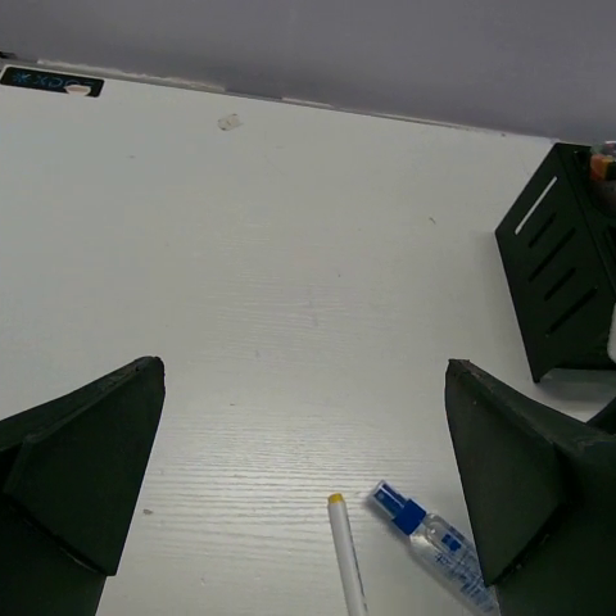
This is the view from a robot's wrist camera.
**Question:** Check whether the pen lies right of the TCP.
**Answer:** yep

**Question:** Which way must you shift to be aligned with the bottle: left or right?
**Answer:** right

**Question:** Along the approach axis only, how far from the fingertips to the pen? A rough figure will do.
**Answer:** 47 millimeters

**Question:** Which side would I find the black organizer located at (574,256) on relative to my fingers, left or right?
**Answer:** right

